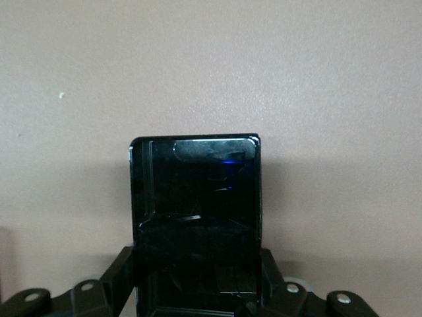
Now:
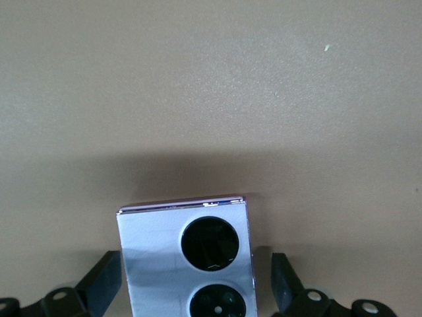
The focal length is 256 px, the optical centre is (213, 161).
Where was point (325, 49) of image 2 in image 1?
[60, 96]
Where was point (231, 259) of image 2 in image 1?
out of view
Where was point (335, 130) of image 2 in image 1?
[72, 172]
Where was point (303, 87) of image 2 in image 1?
[43, 130]
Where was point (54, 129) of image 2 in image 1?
out of view
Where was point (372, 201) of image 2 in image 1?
[109, 242]
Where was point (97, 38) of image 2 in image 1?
out of view
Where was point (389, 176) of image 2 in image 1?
[123, 219]
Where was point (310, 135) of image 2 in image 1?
[50, 175]
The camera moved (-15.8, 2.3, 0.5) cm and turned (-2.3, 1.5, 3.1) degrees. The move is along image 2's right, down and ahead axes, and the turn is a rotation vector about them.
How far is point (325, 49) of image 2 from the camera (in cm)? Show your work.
In image 1: (60, 96)
Lens distortion: small
Corrected for the turn = (60, 96) rotated by (2.3, -1.5, -3.1) degrees = (45, 93)
Disparity in x = 45 − 325 = -280 px
Pixels from centre = 45 − 213 = -168 px
Depth = (focal length × move right − pixels from centre × move ahead) ÷ disparity = (256 × (-15.8) − (-168) × 0.5) ÷ (-280) = (-4044.8 − (-84)) ÷ (-280) = -3960.8 ÷ (-280) = 14.1 cm
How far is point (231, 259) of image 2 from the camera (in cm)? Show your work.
In image 1: out of view, so can't triangulate
Depth by eye ≈ 14.0 cm
